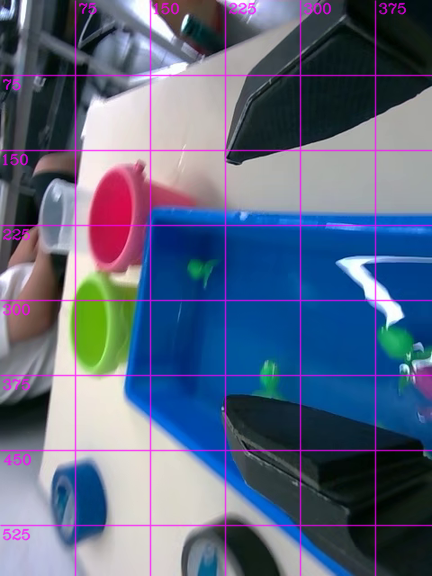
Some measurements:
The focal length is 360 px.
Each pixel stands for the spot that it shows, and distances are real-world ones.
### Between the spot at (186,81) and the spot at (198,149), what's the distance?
10.6 cm

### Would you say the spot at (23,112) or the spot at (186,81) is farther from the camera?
the spot at (23,112)

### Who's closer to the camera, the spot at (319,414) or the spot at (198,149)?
the spot at (319,414)

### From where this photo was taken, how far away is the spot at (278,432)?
7.1 cm

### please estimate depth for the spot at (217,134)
39.5 cm

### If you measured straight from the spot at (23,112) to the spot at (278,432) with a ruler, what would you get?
127.2 cm

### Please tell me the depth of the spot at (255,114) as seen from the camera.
7.8 cm

